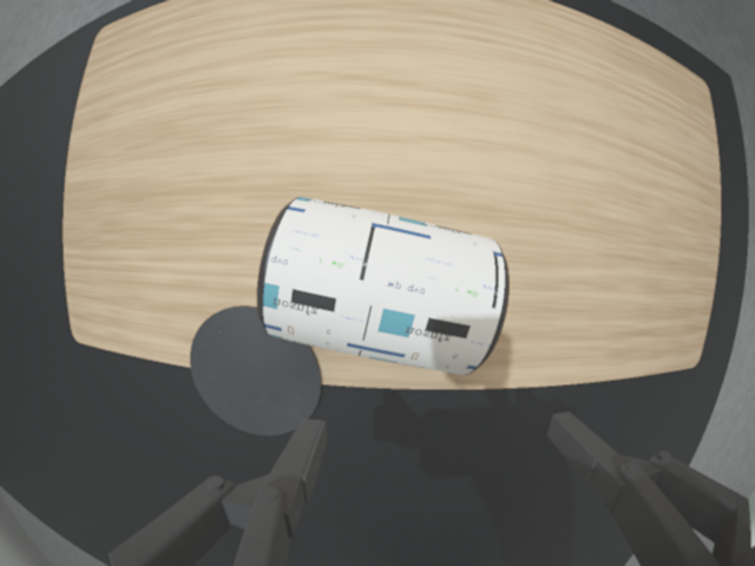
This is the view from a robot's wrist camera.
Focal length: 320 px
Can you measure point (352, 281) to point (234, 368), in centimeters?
14

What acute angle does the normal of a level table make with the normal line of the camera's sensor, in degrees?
9

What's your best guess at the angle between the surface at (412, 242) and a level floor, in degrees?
45

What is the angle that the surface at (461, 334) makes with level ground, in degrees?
10

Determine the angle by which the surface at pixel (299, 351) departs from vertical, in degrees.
90

